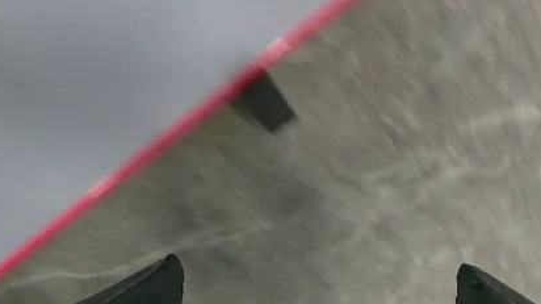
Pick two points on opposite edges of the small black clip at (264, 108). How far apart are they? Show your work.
Real span ~ 2.2 cm
Edge pixels: (247, 85), (280, 128)
Span in the image = sqrt((280 - 247)**2 + (128 - 85)**2) = 54 px
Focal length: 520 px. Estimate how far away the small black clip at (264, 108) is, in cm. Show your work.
Depth = focal length * real span / span in the image = 520 * 2.2 / 54 = 21.2 cm
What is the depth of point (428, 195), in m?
0.267
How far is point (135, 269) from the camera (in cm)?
22.8
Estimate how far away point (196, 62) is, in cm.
20.4
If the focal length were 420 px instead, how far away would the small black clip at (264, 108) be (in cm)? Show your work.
Depth = focal length * real span / span in the image = 420 * 2.2 / 54 = 17.1 cm
